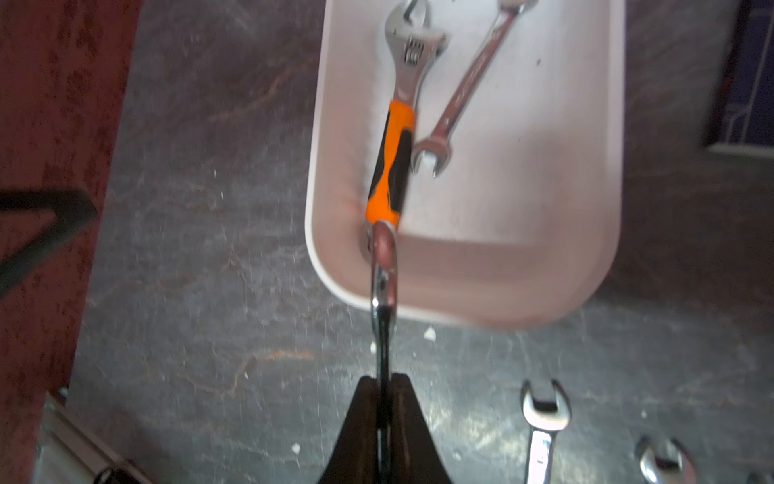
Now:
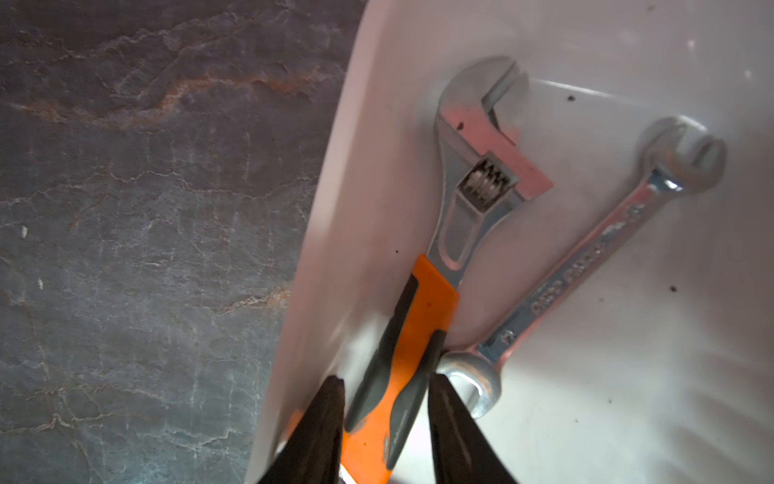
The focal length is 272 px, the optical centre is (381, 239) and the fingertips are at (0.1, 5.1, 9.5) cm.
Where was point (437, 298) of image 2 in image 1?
[401, 114]
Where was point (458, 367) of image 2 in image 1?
[423, 150]
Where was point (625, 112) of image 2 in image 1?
out of view
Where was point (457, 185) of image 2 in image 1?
[402, 61]
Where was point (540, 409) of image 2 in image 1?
[479, 160]
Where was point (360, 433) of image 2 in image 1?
[374, 197]
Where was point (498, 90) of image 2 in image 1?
[410, 8]
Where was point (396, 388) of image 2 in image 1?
[388, 166]
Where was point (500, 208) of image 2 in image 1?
[424, 60]
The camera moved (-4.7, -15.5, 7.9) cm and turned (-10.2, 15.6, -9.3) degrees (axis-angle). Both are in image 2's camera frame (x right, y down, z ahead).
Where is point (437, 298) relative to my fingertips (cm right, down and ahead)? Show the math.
In image 1: (401, 114)
Lens distortion: small
With the camera's turn undone = (401, 114) rotated by (10.2, -15.6, 9.3) degrees = (351, 48)
Disparity in y = 48 − 298 = -250 px
Pixels from centre = 48 − 239 = -191 px
Depth = (focal length × move down − pixels from centre × move ahead) ÷ disparity = (272 × (-15.5) − (-191) × 7.9) ÷ (-250) = (-4216 − (-1508.9)) ÷ (-250) = -2707.1 ÷ (-250) = 10.8 cm
Right of the camera = (x − centre x) × depth ÷ focal length = (437 − 381) × 10.8 ÷ 272 = 2.2 cm
Down from the camera = (y − centre y) × depth ÷ focal length = (298 − 239) × 10.8 ÷ 272 = 2.3 cm
Offset = (right, down, depth) − fingertips = (2.2, 2.3, 10.8) − (0.1, 5.1, 9.5) = (2.1, -2.8, 1.3) cm
If I closed now, would that point be between the fingertips? no
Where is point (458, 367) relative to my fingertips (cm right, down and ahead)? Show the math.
In image 1: (423, 150)
Lens distortion: small
With the camera's turn undone = (423, 150) rotated by (10.2, -15.6, 9.3) degrees = (368, 97)
Disparity in y = 97 − 367 = -270 px
Pixels from centre = 97 − 239 = -142 px
Depth = (focal length × move down − pixels from centre × move ahead) ÷ disparity = (272 × (-15.5) − (-142) × 7.9) ÷ (-270) = (-4216 − (-1121.8)) ÷ (-270) = -3094.2 ÷ (-270) = 11.5 cm
Right of the camera ≈ 3.3 cm
Down from the camera ≈ 5.1 cm
Offset = (right, down, depth) − fingertips = (3.3, 5.1, 11.5) − (0.1, 5.1, 9.5) = (3.2, 0.0, 2.0) cm
If I closed now, would that point be between the fingertips? no
